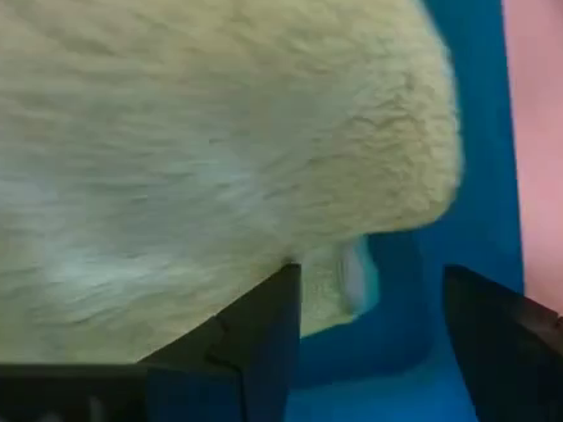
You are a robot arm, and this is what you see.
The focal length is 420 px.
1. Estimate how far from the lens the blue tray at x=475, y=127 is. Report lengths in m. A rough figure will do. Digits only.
0.13
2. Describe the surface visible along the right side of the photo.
It is a plain pink surface beside a blue edge.
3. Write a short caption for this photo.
A gripper's dark fingers reach towards a fluffy, cream-coloured cloth.
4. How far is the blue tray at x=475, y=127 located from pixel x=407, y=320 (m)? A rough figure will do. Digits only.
0.07
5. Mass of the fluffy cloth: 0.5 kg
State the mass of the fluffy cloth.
The fluffy cloth has a mass of 0.5 kg.
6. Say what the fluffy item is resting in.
A blue tray
